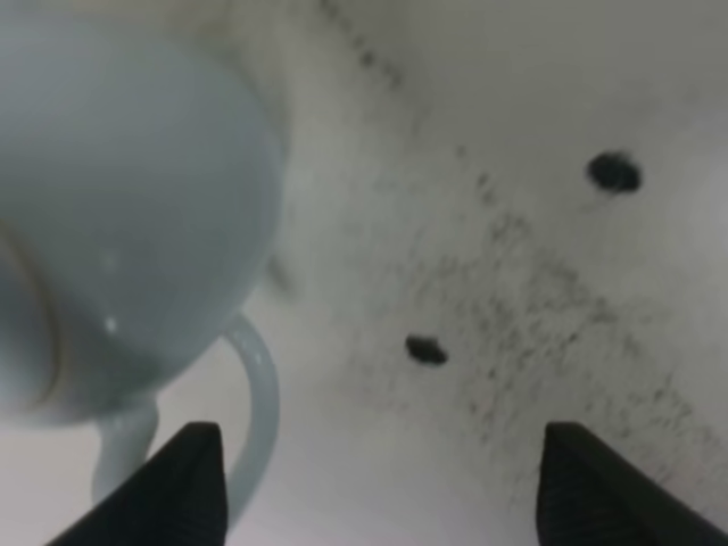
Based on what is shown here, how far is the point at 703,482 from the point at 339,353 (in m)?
0.090

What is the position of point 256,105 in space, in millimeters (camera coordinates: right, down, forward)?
(-25, -38, 151)

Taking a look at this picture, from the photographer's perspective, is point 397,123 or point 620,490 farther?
point 397,123

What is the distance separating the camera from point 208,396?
0.205m

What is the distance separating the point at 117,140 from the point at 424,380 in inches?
3.60

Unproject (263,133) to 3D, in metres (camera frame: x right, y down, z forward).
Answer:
(-0.024, -0.032, 0.154)

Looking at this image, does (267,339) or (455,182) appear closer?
(455,182)

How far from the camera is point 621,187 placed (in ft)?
0.434

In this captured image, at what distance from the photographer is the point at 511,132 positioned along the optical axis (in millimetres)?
134

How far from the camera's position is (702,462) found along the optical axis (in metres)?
0.156

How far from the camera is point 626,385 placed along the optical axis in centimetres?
15.3

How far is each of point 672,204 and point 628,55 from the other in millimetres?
29

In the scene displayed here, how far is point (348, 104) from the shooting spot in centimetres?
14.3

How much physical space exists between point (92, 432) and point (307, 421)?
87mm

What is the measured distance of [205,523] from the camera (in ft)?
0.353

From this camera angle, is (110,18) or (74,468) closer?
(110,18)

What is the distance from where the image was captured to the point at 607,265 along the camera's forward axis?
14.1cm

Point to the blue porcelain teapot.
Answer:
(115, 205)
